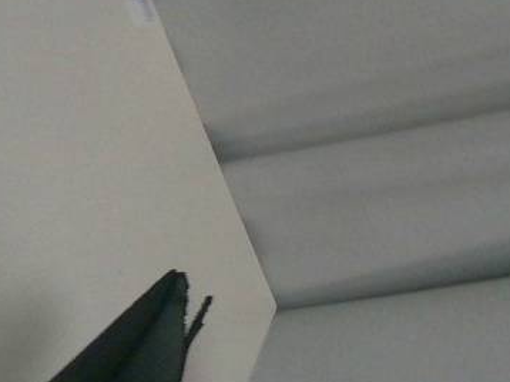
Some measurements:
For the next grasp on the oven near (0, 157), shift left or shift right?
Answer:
left
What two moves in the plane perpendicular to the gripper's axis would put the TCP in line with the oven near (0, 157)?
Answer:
left by 4.3 inches, down by 0.8 inches
